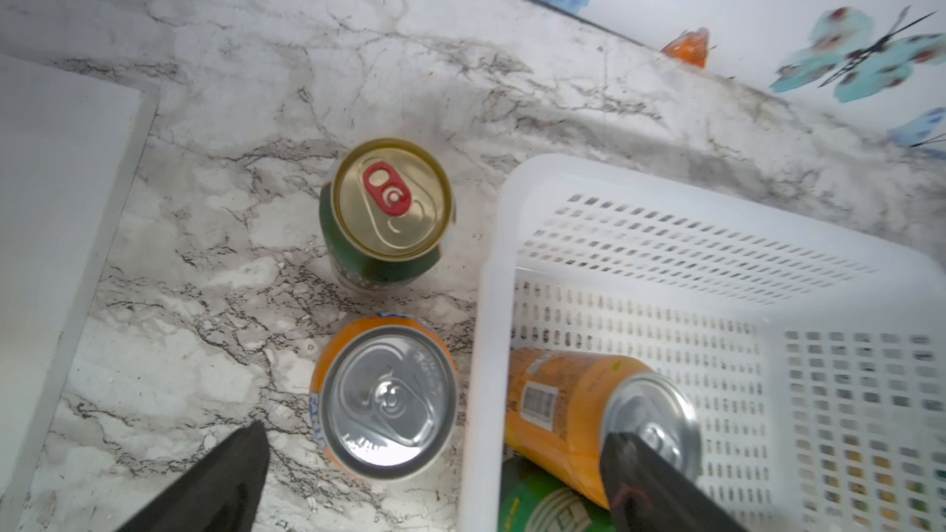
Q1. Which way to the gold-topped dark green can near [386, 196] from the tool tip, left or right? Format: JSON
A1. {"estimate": "left"}

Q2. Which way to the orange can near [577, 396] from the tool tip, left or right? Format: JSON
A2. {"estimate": "right"}

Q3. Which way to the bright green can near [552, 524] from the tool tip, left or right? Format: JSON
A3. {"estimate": "right"}

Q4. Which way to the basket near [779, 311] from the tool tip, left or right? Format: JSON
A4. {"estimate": "right"}

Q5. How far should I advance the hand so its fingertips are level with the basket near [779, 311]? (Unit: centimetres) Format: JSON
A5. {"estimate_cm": 19.5}

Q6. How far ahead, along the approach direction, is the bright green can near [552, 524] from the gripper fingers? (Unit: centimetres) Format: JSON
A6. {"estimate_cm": 3.6}

